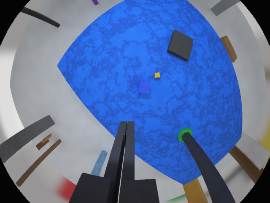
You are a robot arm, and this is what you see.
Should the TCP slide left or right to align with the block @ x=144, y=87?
right
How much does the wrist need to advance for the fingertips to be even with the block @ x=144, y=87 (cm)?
approximately 25.1 cm
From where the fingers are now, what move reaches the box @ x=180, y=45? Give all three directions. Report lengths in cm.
20.9 cm right, 22.0 cm up, 25.8 cm forward
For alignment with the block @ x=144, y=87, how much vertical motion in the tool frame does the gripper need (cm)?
2.7 cm up
